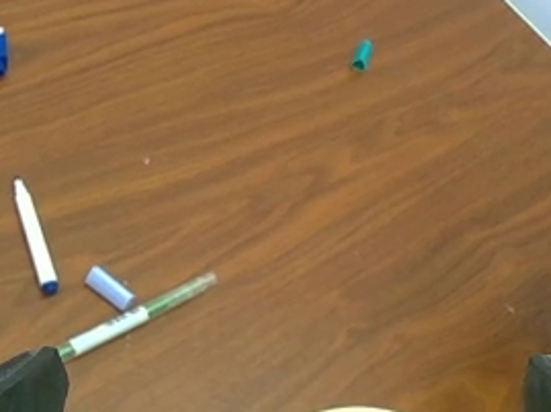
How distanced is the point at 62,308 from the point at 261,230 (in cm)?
14.4

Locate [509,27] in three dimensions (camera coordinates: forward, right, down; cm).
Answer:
(79.5, 23.5, -17.9)

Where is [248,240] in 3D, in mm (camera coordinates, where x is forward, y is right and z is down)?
(546, -17, 24)

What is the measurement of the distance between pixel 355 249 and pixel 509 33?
34.6 centimetres

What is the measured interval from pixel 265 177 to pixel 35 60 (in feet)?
0.605

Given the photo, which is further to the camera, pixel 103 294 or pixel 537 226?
pixel 537 226

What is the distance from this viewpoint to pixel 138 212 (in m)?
0.536

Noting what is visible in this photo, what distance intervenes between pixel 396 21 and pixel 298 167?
22.4cm

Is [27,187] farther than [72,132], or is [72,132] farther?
[72,132]

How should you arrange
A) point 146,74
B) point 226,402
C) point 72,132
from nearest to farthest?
point 226,402 → point 72,132 → point 146,74

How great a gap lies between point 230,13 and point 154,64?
0.097m

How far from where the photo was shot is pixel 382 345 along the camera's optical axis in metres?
0.525

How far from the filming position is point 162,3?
0.667 meters

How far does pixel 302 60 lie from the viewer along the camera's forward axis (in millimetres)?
673

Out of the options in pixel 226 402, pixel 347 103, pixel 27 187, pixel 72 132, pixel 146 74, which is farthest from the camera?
pixel 347 103

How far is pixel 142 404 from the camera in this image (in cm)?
45.7

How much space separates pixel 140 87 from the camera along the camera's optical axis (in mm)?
604

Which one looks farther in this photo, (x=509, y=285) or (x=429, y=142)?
(x=429, y=142)

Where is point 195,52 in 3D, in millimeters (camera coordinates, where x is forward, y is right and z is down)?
(642, -62, -121)

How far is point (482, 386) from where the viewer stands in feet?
1.730

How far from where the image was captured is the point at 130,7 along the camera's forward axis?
65.2 cm

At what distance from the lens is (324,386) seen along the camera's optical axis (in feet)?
1.624

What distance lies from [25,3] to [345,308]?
33.5 cm
